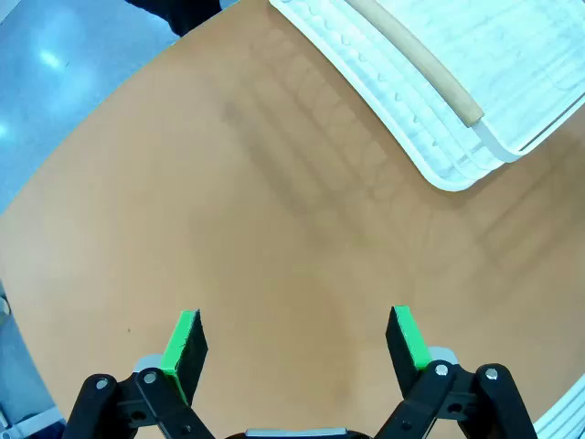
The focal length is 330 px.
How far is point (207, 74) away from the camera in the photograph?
327 millimetres

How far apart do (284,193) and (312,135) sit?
61 millimetres

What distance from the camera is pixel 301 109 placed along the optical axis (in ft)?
1.015

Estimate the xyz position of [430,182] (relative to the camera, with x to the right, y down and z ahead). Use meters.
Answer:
(0.127, -0.039, 0.285)

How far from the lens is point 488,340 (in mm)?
259

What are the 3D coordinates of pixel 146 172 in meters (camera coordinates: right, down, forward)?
(-0.152, -0.055, 0.323)

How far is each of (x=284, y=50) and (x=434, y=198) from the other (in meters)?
0.214

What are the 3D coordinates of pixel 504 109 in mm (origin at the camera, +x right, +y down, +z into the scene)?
(213, -116, 272)

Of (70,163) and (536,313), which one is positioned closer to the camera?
(536,313)

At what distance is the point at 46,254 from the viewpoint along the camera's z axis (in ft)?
1.083

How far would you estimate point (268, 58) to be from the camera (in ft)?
1.051

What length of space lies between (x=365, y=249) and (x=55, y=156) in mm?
388

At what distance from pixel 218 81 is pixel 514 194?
0.321 metres

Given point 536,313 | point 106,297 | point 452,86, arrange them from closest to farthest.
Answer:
point 452,86 < point 536,313 < point 106,297

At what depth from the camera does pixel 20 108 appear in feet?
4.200

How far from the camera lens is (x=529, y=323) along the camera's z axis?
9.96 inches

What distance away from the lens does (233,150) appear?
1.027 ft

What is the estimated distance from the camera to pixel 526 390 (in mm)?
245

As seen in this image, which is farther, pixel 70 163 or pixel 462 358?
pixel 70 163

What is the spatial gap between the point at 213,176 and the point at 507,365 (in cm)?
34.5

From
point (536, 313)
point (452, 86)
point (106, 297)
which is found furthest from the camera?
point (106, 297)

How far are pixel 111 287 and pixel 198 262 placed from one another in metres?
0.109

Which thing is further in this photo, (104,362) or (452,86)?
(104,362)
